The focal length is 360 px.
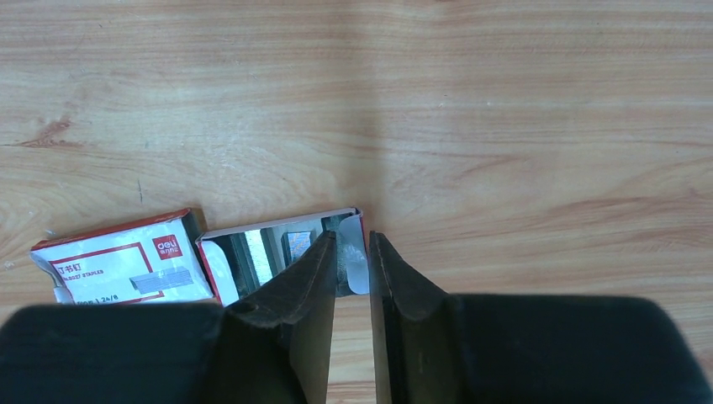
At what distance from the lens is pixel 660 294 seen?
0.574 ft

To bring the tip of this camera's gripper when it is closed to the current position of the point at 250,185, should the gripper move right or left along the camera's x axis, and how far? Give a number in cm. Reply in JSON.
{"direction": "left", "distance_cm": 3.7}

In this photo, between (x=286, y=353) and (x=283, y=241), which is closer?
(x=286, y=353)

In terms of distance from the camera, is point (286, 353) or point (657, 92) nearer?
point (286, 353)

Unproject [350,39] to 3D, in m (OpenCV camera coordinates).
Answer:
(-0.001, -0.060, 0.134)

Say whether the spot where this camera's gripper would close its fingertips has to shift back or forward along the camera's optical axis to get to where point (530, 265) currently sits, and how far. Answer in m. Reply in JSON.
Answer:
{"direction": "forward", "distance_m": 0.019}

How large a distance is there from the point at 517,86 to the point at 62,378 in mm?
154

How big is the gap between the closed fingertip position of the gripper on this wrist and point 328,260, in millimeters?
34

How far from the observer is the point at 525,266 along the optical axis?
168 millimetres

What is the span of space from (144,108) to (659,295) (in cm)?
24.9

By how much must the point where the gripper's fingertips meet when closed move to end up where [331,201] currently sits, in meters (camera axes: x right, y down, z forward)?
(-0.003, -0.017, 0.006)

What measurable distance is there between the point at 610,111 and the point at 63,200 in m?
0.231

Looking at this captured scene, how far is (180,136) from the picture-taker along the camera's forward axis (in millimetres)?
145

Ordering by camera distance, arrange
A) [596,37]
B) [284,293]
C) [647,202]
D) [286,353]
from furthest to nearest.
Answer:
1. [647,202]
2. [596,37]
3. [284,293]
4. [286,353]

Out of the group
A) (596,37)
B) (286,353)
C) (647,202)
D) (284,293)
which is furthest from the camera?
(647,202)

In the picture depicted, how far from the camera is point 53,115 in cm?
14.1

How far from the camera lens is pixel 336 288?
15.9 cm

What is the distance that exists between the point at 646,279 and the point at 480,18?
146 mm

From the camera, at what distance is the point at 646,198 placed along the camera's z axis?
158 mm

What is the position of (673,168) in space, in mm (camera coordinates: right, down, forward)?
(138, -13, 153)

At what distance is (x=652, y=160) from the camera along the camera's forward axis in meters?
0.152

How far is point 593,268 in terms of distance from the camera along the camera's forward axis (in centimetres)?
16.9

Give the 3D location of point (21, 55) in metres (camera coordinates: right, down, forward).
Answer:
(-0.124, -0.054, 0.134)

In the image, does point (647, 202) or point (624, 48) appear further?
point (647, 202)

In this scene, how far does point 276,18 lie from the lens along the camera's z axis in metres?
0.131

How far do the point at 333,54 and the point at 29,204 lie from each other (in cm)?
14.4

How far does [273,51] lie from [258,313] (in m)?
0.103
